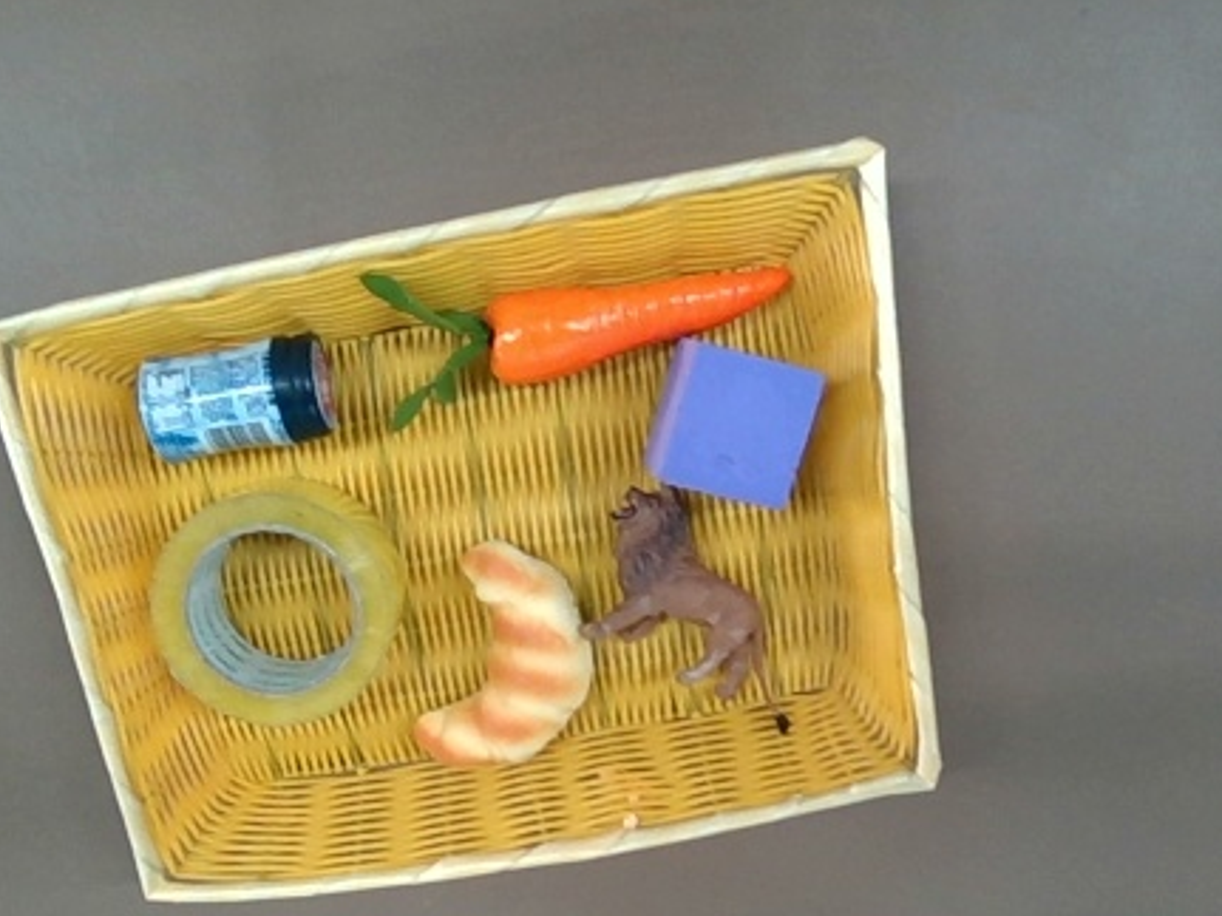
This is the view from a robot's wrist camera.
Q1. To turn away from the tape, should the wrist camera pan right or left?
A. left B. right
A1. B

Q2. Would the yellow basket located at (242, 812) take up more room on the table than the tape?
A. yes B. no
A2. A

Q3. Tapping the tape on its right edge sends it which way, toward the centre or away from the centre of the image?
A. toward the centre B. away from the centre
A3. B

